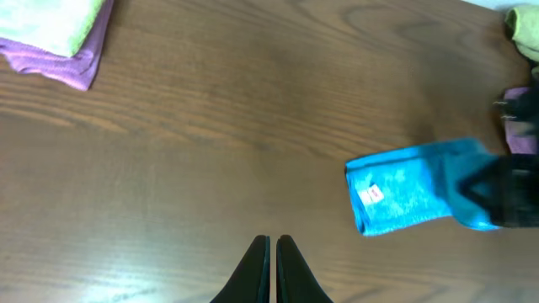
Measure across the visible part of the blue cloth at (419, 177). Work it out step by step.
Real span ~ 12.3 cm
Edge pixels: (418, 145), (422, 221)
Apparent span = sqrt((422 - 418)**2 + (221 - 145)**2) = 76 px
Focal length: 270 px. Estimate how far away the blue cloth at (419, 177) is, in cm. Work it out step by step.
Depth = focal length * real span / apparent span = 270 * 12.3 / 76 = 43.7 cm
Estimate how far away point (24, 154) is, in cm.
30.6
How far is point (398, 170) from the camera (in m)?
0.417
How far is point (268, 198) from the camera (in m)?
0.373
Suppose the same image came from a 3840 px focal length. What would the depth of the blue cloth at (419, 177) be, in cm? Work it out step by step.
Depth = focal length * real span / apparent span = 3840 * 12.3 / 76 = 621.5 cm
